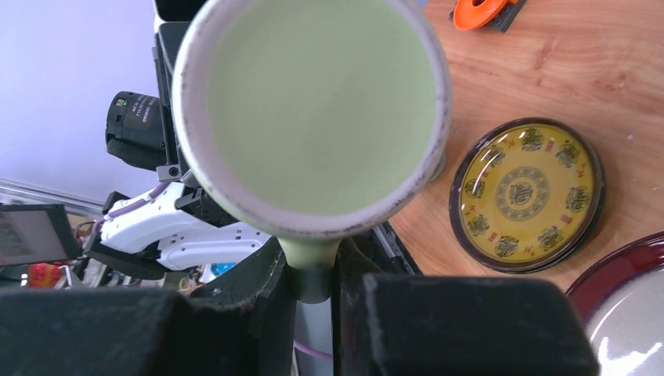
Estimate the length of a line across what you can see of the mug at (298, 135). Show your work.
Real span ≈ 5.9 cm
Edge pixels: (177, 135), (447, 135)
Apparent span = 447 − 177 = 270 px
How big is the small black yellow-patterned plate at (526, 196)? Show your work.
Real span ≈ 14.6 cm
Edge pixels: (482, 262), (571, 129)
Apparent span = √((571 − 482)² + (262 − 129)²) = 160 px
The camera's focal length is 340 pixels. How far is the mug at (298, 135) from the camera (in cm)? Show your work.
Distance = focal length × real span ÷ apparent span = 340 × 5.9 ÷ 270 = 7.4 cm
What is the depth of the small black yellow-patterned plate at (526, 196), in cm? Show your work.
Distance = focal length × real span ÷ apparent span = 340 × 14.6 ÷ 160 = 31.0 cm
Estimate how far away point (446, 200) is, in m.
0.429
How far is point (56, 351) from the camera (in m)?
0.031
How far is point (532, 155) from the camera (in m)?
0.327
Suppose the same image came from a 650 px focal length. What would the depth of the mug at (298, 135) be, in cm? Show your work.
Distance = focal length × real span ÷ apparent span = 650 × 5.9 ÷ 270 = 14.2 cm
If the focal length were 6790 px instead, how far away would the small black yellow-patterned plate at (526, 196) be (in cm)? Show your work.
Distance = focal length × real span ÷ apparent span = 6790 × 14.6 ÷ 160 = 619.6 cm
